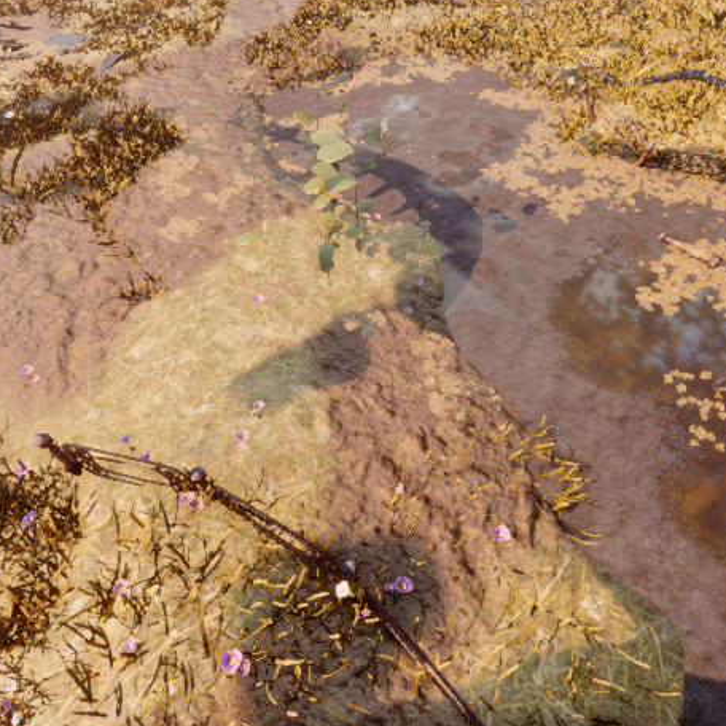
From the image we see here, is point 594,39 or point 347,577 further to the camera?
point 594,39

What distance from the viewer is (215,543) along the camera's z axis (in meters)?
5.90

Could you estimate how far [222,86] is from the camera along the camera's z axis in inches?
564

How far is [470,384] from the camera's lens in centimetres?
770

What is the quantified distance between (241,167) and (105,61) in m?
8.45

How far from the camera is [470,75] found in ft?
47.7

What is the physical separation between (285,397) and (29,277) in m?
5.67

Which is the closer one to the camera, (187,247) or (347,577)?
(347,577)

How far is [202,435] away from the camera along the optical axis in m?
7.00

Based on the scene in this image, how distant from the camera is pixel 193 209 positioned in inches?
411

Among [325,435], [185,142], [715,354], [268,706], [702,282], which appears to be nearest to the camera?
[268,706]

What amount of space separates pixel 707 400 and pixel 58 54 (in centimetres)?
1898

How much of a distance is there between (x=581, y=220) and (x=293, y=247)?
586 centimetres

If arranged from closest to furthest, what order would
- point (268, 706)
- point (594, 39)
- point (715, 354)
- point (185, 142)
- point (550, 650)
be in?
point (268, 706)
point (550, 650)
point (715, 354)
point (185, 142)
point (594, 39)

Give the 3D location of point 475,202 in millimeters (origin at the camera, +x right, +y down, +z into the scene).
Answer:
(2449, -3490, 10634)

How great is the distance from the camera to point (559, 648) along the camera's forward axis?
17.3ft

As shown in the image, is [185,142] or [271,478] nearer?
[271,478]

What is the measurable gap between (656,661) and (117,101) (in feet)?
54.3

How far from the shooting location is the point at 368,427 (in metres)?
7.27

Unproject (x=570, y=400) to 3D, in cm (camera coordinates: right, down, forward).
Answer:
(312, 53, 749)

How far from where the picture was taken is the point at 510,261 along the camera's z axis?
9.42 metres

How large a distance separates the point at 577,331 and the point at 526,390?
155 cm

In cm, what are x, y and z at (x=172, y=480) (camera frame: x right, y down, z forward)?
(-232, 141, 659)
